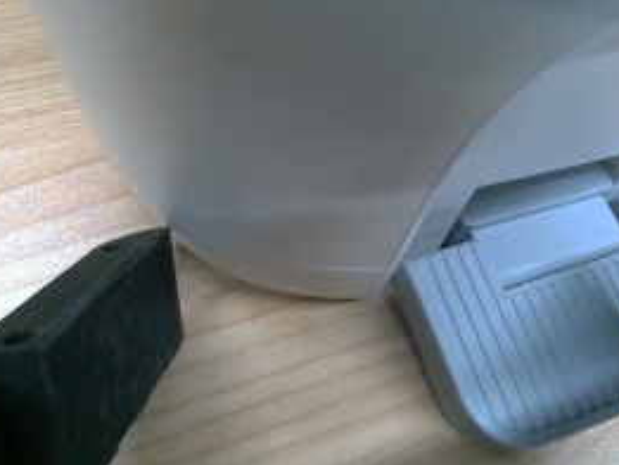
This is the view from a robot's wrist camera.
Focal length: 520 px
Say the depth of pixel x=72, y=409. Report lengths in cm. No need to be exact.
~6 centimeters.
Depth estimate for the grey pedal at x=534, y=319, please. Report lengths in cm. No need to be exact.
~10 centimeters.
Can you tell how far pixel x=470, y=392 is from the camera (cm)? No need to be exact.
~9 centimeters.
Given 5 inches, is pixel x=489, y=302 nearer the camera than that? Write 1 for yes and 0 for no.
1
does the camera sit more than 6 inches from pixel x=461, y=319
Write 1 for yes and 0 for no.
0
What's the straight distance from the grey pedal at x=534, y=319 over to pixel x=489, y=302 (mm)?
~9 millimeters.
